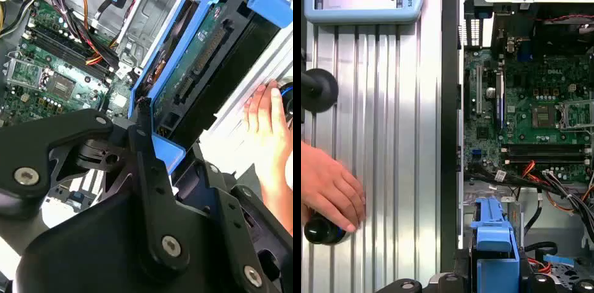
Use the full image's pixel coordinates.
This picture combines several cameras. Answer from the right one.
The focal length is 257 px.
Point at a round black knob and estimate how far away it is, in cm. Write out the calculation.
Position in the image: (321, 231)
Endpoints: (307, 222), (338, 243)
Apparent size = √((338 - 307)² + (243 - 222)²) = 37 px
Physical size ≈ 6.2 cm
Depth = focal length × physical size / apparent size = 257 × 6.2 / 37 = 43.1 cm
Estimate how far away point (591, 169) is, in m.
0.46
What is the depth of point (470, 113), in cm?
46.2
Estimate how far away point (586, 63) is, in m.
0.47
